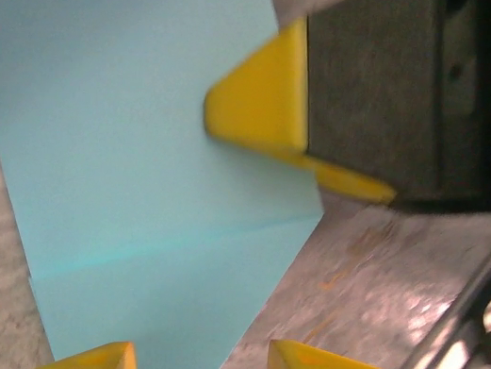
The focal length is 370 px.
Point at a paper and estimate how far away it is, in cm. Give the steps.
Pixel: (143, 156)
Endpoints: (19, 232), (281, 163)
Span in pixels = √((281 - 19)² + (232 - 163)²) = 271 px
Physical span ≈ 9.1 cm
Depth = focal length × physical span / span in pixels = 370 × 9.1 / 271 = 12.4 cm
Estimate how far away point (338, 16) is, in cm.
9.2
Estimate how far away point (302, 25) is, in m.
0.094
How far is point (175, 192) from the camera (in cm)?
13.2
